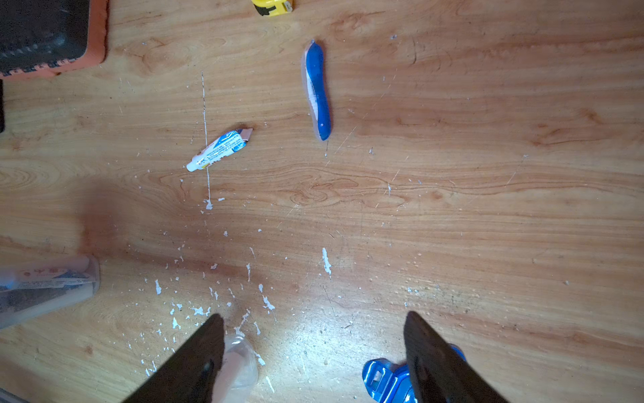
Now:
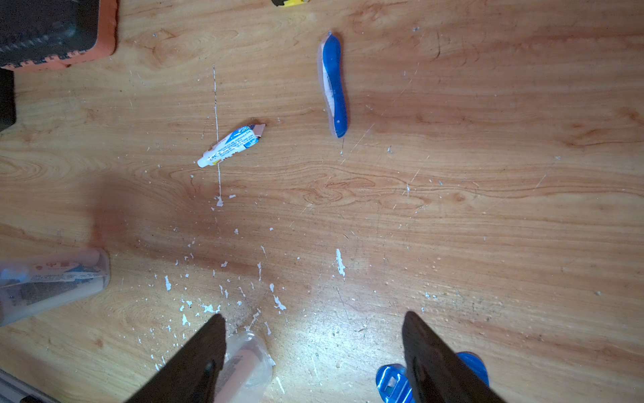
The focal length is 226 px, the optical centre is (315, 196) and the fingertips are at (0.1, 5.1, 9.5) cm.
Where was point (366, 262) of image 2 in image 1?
[351, 260]
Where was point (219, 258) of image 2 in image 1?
[209, 261]
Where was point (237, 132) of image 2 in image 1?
[225, 136]
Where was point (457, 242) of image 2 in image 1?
[436, 238]
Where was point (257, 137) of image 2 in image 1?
[245, 141]
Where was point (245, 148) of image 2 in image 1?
[233, 152]
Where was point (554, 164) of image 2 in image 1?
[523, 161]
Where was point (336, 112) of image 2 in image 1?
[320, 116]
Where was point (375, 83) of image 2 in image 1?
[357, 88]
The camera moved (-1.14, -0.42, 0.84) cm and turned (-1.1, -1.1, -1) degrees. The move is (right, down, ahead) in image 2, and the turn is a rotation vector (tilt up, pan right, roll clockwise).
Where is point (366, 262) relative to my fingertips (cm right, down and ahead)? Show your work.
In image 1: (351, 260)
Lens distortion: small
Without the rotation = (351, 260) rotated by (1.1, 1.1, 1) degrees = (354, 256)
Parallax in x = 354 - 366 = -12 px
Pixels from centre = 354 - 315 = 39 px
Depth = (focal length * move right - pixels from centre * move ahead) / parallax = (226 * (-1.14) - 39 * 0.84) / (-12) = (-257.64 - 32.76) / (-12) = -290.4 / (-12) = 24.2 cm
Right of the camera: about 5.5 cm
Down from the camera: about 6.6 cm
From the fingertips = (right, down, depth) - fingertips = (5.5, 6.6, 24.2) - (0.1, 5.1, 9.5) = (5.4, 1.5, 14.7) cm
Between the fingers? no
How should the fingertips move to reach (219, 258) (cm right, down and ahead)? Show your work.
In image 1: (209, 261)
Lens distortion: small
Without the rotation = (209, 261) rotated by (1.1, 1.1, 1) degrees = (214, 254)
Parallax in x = 214 - 219 = -5 px, too small to triangulate
Estimated depth: about 29.9 cm
Right of the camera: about -12.6 cm
Down from the camera: about 7.7 cm
From the fingertips = (right, down, depth) - fingertips = (-12.6, 7.7, 29.9) - (0.1, 5.1, 9.5) = (-12.7, 2.6, 20.4) cm
Between the fingers? no
